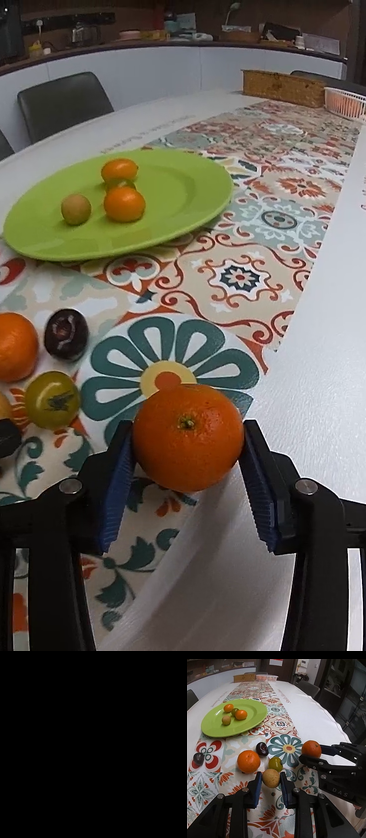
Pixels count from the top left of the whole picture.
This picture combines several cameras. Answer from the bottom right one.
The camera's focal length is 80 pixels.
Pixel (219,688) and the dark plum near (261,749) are 0.85 m apart.
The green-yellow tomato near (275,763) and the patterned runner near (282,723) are 0.15 m apart.
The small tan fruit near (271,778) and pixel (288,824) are 0.09 m apart.
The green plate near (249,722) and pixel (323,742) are 0.22 m apart.
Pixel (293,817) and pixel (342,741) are 0.33 m apart.
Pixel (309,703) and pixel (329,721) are 0.17 m apart.
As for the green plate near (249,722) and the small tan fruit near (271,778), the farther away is the green plate.
